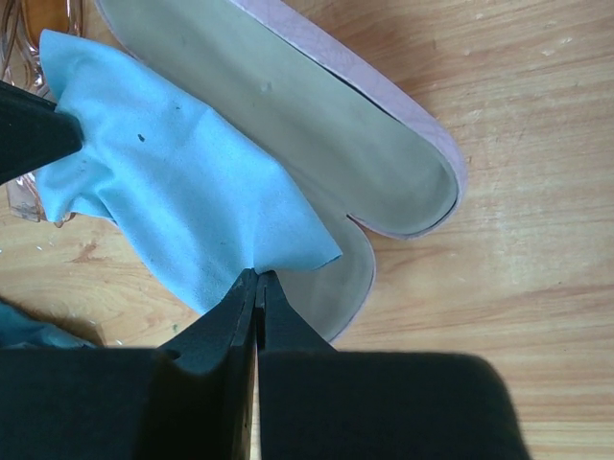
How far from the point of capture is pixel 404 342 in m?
0.189

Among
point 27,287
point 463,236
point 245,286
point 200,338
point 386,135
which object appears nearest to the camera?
point 200,338

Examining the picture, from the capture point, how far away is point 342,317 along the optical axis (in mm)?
154

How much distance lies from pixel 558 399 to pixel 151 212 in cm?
18.1

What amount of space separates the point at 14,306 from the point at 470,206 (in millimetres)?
276

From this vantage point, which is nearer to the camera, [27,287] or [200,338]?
[200,338]

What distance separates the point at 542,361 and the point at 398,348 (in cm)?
5.7

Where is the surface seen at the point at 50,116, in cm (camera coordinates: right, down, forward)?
(-8.6, -3.8, 13.1)

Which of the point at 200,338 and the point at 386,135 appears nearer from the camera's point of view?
the point at 200,338

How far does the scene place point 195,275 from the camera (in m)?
0.146

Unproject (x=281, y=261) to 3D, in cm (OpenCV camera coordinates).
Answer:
(-0.9, 1.0, 13.5)

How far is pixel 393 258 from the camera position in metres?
0.180

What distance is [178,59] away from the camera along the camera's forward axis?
0.554 feet

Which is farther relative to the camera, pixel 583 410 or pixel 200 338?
pixel 583 410

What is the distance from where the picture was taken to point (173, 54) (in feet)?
0.554

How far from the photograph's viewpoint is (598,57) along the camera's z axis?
0.466 ft

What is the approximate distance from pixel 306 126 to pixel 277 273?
60 mm

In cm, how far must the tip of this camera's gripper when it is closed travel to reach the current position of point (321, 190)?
4.6

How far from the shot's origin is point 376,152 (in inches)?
5.97

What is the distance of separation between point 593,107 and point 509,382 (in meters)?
0.113

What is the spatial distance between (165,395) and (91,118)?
132mm

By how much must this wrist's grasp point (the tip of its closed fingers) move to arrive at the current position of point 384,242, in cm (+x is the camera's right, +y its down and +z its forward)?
(5.0, -1.3, 3.0)

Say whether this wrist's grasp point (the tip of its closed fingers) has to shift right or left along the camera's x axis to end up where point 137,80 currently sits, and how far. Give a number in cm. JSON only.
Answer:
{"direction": "left", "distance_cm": 4.2}

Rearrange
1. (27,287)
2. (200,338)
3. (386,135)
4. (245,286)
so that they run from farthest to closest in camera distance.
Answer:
(27,287), (386,135), (245,286), (200,338)

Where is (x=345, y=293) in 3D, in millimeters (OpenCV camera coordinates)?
(14, 24, 157)

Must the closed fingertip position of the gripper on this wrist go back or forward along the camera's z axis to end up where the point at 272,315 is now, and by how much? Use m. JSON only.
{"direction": "back", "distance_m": 0.050}

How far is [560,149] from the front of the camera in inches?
6.00
